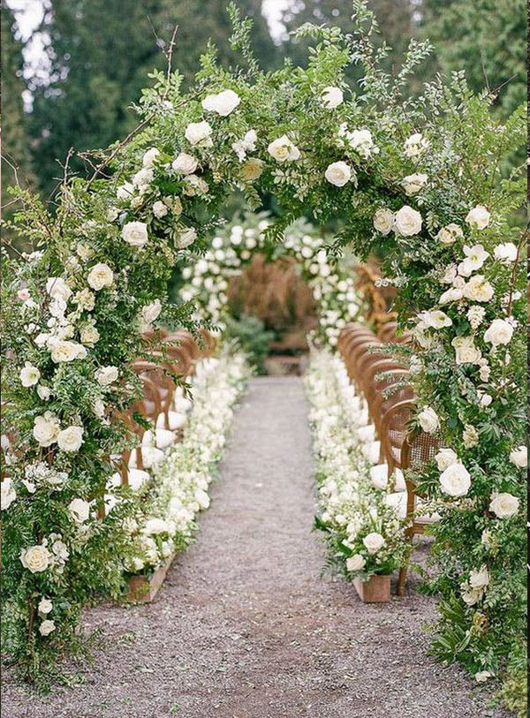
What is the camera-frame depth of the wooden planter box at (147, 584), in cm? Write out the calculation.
Edge pixels: (127, 601), (174, 556)
Actual size parallel to the image plane ~ 36.1 cm
Size in pixels = sqrt((174 - 127)**2 + (601 - 556)**2) = 65 px
Focal length ~ 940 px
Depth = focal length * actual size / size in pixels = 940 * 36.1 / 65 = 522.1 cm
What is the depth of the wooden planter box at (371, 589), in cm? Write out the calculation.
Edge pixels: (352, 584), (391, 584)
Actual size parallel to the image plane ~ 21.2 cm
Size in pixels = 391 - 352 = 39 px
Depth = focal length * actual size / size in pixels = 940 * 21.2 / 39 = 511.0 cm
